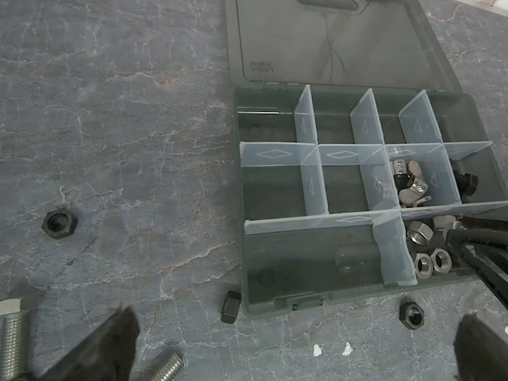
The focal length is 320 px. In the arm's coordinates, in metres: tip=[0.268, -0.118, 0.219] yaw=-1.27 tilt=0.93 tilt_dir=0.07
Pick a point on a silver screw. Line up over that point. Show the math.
Silver screw: pixel (11, 307)
Where the gripper would land: (223, 313)
Error right in the image ≈ -0.149 m
Error up in the image ≈ 0.006 m
Image right, in the arm's axes = (cos(yaw), sin(yaw)) = (cos(-1.27), sin(-1.27)) = (0.296, -0.955)
Image up, in the arm's axes = (-sin(yaw), cos(yaw)) = (0.955, 0.296)
Move = error right * image right + error up * image up = -0.149 * (0.296, -0.955) + 0.006 * (0.955, 0.296) = (-0.038, 0.144) m
Goal = tip + move = (0.268, -0.118) + (-0.038, 0.144) = (0.230, 0.026) m
Distance to move = sqrt((-0.038)^2 + 0.144^2) = 0.149 m
Already lined up (within 0.02 m)? 0.149 >= 0.02, so no
